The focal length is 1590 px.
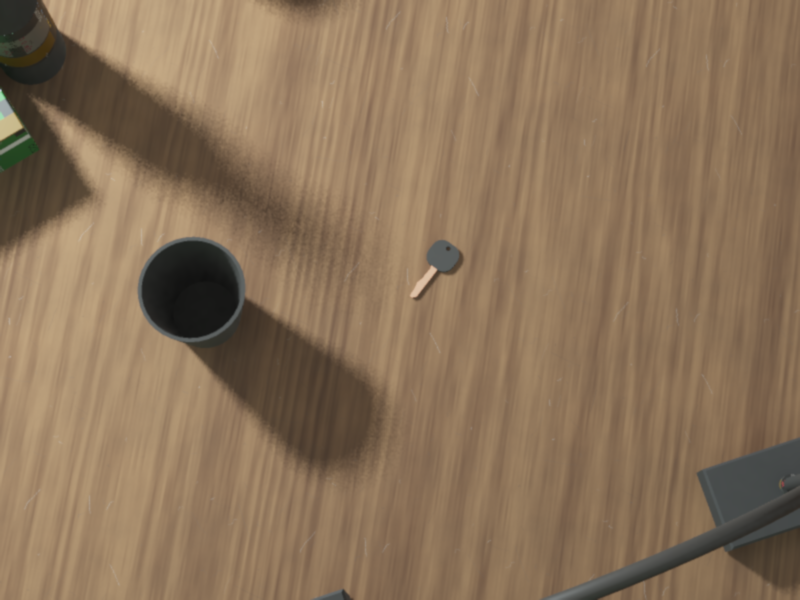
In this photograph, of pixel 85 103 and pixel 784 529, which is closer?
pixel 784 529

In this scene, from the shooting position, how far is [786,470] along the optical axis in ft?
4.250

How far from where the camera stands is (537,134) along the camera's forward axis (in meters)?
1.389

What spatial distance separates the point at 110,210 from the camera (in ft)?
4.509

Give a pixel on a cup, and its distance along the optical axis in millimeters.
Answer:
(193, 291), 1355 millimeters

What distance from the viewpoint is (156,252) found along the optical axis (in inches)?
49.94

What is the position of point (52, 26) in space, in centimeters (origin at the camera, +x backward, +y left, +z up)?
(-135.0, 29.5, 23.3)

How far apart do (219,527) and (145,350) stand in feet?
0.536

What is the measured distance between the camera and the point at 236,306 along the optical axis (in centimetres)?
135.2

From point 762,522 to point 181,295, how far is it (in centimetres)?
54.6

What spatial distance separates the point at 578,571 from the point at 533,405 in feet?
0.467

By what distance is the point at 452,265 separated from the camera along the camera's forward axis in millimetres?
1360

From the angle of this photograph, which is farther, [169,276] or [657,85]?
[657,85]

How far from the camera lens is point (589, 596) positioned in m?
1.004

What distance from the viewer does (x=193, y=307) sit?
1352mm

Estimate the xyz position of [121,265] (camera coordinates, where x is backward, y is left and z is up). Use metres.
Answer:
(-1.364, 0.239, 0.030)

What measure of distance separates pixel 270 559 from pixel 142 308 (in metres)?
0.235
